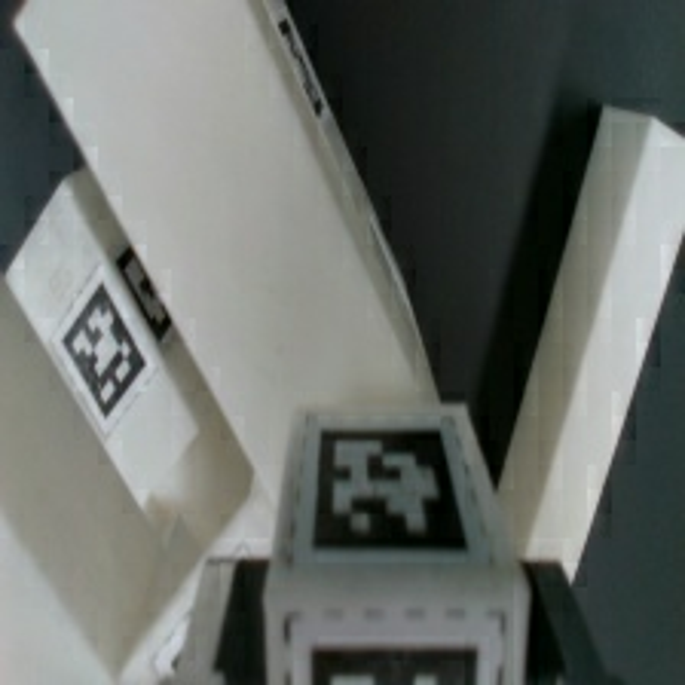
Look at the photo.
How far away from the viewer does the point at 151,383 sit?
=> around 16.5 centimeters
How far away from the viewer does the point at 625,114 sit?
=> around 16.6 centimeters
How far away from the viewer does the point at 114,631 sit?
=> around 10.9 centimeters
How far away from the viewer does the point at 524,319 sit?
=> around 19.2 centimeters
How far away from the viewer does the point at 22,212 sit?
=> around 17.8 centimeters
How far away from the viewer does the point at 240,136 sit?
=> around 8.6 centimeters
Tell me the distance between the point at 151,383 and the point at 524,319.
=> around 14.0 centimeters
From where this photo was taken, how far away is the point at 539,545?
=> around 17.4 centimeters
